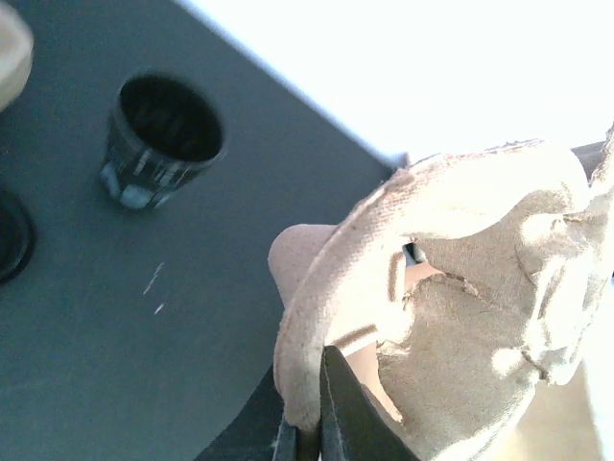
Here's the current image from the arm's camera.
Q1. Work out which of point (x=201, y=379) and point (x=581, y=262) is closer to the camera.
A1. point (x=581, y=262)

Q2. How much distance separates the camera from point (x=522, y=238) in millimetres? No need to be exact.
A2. 125

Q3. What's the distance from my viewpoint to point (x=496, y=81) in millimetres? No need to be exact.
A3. 561

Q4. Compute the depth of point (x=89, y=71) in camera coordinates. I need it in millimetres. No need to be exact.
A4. 399

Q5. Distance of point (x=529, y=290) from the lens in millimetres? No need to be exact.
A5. 126

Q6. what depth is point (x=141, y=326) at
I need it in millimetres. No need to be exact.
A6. 337

